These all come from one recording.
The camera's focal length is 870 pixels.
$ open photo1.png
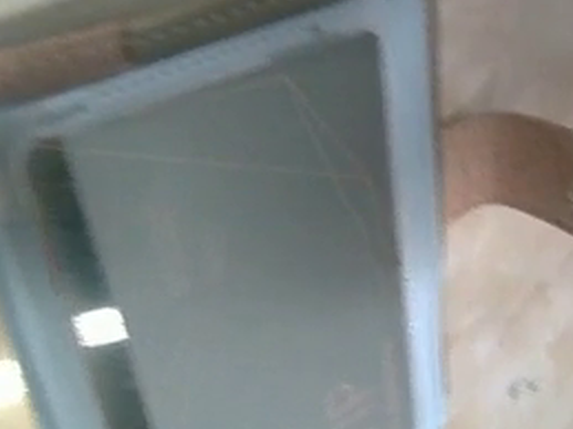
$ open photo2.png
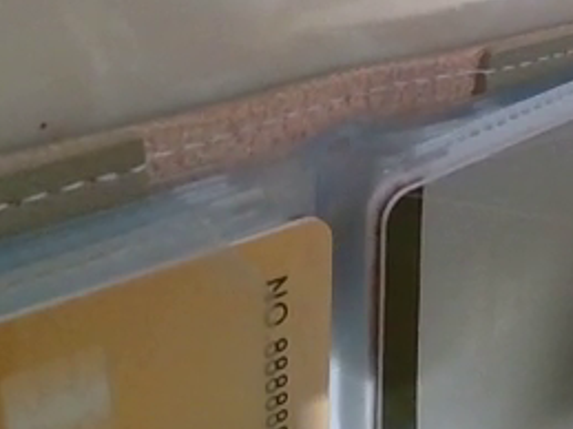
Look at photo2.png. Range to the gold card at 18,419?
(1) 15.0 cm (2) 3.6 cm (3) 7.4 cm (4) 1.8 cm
3
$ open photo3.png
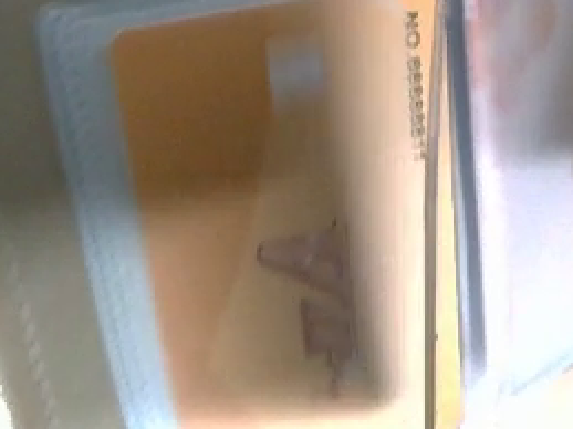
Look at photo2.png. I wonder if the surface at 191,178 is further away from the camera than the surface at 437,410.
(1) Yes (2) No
2
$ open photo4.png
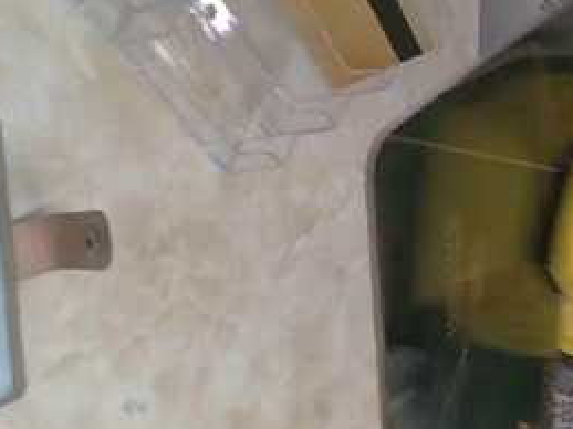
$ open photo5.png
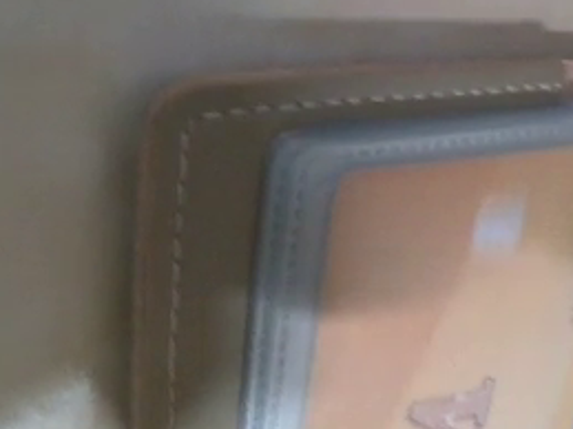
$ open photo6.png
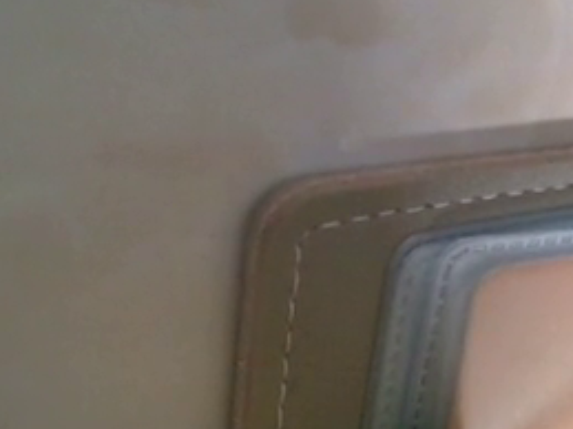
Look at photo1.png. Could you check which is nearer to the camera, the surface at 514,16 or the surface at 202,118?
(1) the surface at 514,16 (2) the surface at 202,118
2
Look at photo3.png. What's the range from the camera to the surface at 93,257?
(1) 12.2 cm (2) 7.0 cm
1
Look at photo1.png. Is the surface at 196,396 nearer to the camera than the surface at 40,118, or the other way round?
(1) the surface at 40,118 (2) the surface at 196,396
1
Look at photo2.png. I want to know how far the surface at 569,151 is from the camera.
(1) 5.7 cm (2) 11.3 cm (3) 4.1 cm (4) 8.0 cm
2
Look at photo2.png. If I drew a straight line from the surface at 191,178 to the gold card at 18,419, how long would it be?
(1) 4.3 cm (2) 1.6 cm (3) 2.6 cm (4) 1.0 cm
3
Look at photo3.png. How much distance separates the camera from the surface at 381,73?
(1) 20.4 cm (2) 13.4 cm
2
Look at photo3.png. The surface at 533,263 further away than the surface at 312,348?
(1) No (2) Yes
2
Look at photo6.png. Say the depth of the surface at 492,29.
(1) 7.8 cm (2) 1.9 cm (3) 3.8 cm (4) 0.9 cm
1
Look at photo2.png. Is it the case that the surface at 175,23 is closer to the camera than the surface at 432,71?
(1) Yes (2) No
1
